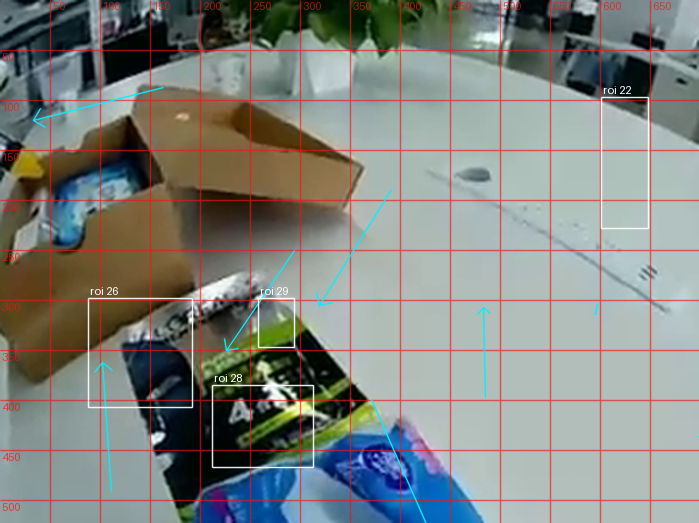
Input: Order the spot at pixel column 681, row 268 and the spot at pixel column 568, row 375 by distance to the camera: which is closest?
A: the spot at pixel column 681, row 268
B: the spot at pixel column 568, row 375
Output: B
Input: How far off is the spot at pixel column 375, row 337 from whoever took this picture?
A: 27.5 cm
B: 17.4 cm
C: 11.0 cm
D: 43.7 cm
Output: A
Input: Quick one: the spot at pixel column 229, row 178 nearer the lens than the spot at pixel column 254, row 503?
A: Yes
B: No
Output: B
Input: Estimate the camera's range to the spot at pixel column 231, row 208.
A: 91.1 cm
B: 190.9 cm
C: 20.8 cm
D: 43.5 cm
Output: D
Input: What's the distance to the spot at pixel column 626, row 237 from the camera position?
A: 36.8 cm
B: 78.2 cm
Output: A
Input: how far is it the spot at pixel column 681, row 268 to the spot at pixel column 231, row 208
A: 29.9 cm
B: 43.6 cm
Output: B
